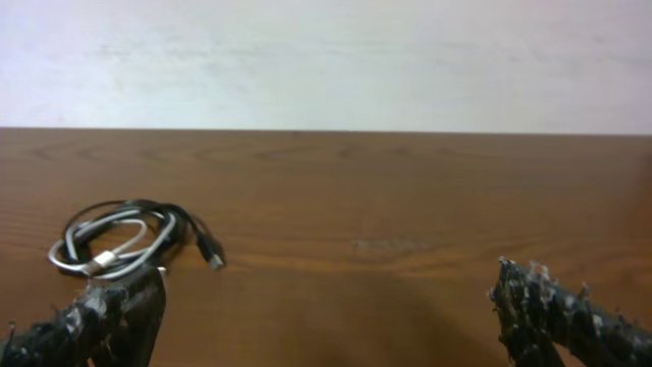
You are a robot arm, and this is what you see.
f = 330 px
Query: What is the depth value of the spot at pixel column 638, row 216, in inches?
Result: 15.4 inches
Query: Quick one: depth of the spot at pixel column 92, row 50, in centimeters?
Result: 57.0 centimeters
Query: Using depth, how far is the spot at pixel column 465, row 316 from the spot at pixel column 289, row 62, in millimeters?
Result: 459 millimeters
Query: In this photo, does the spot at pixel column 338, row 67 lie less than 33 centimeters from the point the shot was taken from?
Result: no
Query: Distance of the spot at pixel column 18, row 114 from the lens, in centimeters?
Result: 64.4 centimeters
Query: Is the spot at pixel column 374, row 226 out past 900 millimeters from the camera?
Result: no
